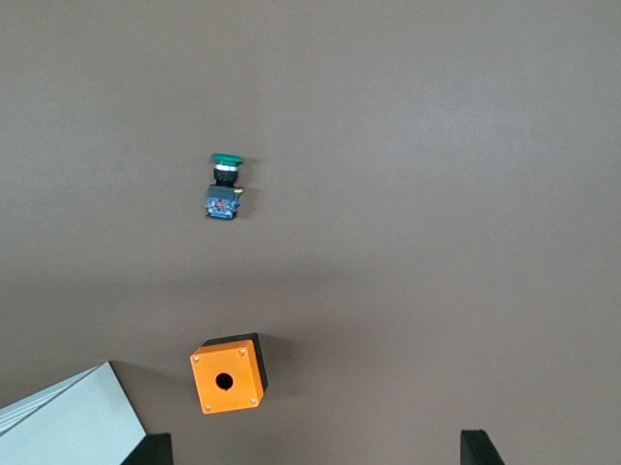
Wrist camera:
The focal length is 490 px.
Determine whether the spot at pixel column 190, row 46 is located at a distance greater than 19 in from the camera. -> Yes
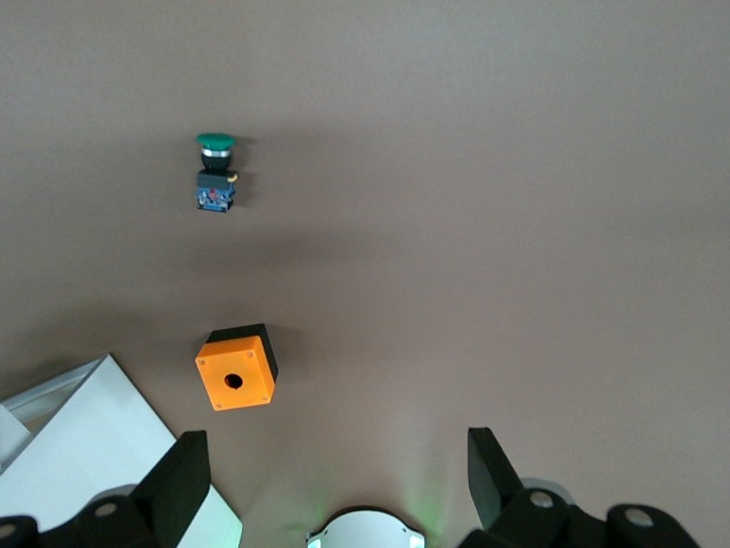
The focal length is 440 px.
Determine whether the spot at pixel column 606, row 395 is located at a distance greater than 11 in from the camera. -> Yes
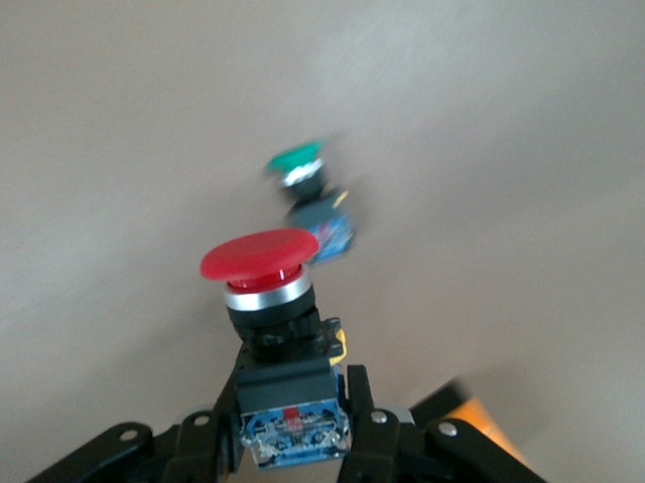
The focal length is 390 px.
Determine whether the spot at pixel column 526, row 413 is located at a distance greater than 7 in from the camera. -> Yes
